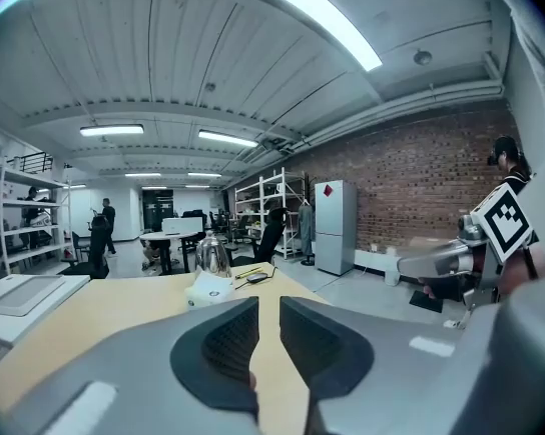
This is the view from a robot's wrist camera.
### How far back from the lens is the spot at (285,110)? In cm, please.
242.1 cm

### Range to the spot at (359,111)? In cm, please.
228.1 cm

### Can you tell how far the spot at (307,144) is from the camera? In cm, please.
306.7 cm

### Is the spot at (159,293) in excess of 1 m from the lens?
No

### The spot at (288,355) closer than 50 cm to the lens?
Yes

